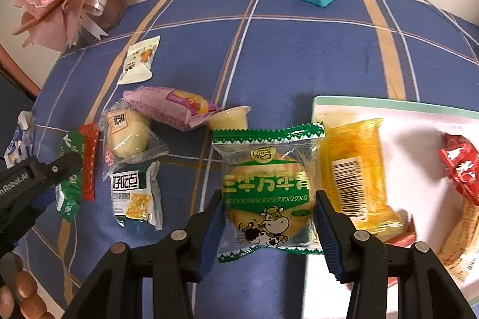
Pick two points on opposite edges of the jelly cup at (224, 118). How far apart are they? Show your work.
True span ≈ 3.4 cm
Edges: (209, 119), (247, 117)
Span in pixels = √((247 − 209)² + (119 − 117)²) = 38 px
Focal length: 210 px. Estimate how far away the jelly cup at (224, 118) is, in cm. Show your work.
Depth = focal length × true span / span in pixels = 210 × 3.4 / 38 = 18.8 cm
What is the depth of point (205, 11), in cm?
31.1
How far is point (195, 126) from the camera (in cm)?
17.5
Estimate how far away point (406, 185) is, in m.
0.175
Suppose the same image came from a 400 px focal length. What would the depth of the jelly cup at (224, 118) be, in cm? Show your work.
Depth = focal length × true span / span in pixels = 400 × 3.4 / 38 = 35.8 cm
